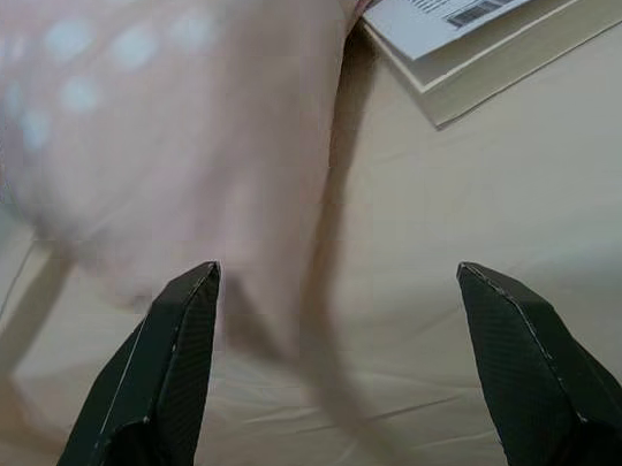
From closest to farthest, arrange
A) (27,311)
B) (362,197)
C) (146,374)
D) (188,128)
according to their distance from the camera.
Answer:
(146,374) < (188,128) < (362,197) < (27,311)

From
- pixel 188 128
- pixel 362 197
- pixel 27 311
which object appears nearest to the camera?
pixel 188 128

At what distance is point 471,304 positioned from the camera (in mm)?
105

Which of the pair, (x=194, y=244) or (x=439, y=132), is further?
(x=439, y=132)

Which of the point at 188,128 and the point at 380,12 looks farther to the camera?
the point at 380,12

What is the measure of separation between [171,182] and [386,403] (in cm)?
11.1

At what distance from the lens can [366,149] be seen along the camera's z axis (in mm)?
185

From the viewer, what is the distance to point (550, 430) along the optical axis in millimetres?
74

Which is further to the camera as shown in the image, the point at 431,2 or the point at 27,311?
the point at 27,311

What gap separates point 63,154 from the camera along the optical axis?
14.2 centimetres

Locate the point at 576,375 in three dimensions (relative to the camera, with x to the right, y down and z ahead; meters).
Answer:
(0.041, 0.022, 0.073)

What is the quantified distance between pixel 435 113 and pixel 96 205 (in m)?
0.121

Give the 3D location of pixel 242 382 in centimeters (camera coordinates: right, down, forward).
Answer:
(-2.7, 5.8, 18.1)

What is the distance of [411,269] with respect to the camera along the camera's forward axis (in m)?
0.148

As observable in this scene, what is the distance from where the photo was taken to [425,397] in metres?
0.167

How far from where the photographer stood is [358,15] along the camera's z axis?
207mm

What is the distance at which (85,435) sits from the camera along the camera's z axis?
0.064 meters

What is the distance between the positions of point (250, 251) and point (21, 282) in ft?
0.697

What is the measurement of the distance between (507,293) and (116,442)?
7.1cm

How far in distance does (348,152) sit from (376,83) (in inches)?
1.76

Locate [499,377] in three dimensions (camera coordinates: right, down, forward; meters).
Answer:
(0.036, 0.028, 0.091)

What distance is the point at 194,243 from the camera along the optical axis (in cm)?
13.6

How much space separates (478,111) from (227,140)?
0.309 feet
